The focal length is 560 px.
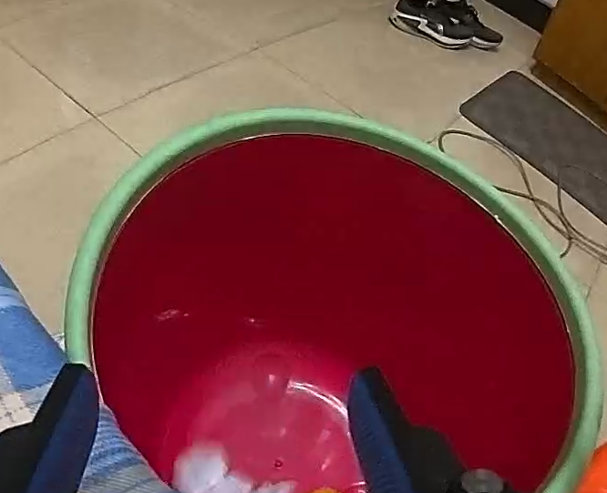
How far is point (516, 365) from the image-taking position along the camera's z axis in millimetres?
290

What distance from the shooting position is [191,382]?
0.423 m

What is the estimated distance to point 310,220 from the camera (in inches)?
13.76

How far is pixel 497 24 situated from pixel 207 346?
6.598 feet

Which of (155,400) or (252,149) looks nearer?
(252,149)

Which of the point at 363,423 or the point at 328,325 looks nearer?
the point at 363,423

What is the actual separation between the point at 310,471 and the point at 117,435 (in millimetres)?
286

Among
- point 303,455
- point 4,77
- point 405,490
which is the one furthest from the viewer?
point 4,77

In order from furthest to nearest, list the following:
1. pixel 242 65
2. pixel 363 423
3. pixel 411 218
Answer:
pixel 242 65 > pixel 411 218 > pixel 363 423

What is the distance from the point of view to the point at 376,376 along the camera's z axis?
0.113 m

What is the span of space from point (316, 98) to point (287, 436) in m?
1.006

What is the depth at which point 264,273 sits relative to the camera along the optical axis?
380 millimetres

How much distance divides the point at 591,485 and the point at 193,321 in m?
0.299

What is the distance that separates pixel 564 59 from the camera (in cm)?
159.6

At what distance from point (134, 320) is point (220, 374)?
162 mm

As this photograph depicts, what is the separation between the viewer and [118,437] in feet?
0.523

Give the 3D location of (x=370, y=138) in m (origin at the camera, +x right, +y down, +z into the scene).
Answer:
(0.038, -0.060, 0.310)

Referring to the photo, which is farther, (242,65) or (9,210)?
(242,65)

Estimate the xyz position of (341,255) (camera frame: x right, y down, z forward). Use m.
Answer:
(0.025, 0.006, 0.371)

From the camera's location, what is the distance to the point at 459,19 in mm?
1689

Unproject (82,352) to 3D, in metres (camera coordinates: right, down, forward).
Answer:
(-0.085, 0.042, 0.203)

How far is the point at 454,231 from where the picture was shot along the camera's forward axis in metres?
0.322

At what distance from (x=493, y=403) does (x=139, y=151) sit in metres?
0.903
